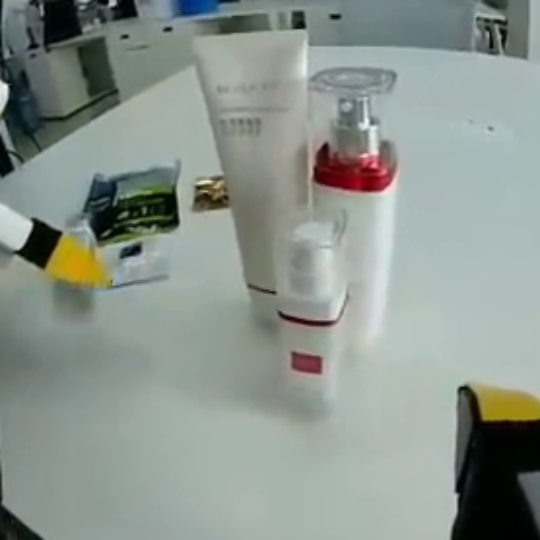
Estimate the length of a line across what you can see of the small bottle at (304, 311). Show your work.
Physical size ≈ 2.8 cm
Edges: (278, 311), (344, 311)
Size in the image = 344 − 278 = 66 px
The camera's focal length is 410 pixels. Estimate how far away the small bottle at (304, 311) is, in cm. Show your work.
Distance = focal length × physical size / size in the image = 410 × 2.8 / 66 = 17.4 cm
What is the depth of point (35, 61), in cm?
313.7
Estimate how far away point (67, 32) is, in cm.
309.3
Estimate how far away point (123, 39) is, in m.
2.784
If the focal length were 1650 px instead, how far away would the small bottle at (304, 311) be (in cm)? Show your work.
Distance = focal length × physical size / size in the image = 1650 × 2.8 / 66 = 70.0 cm
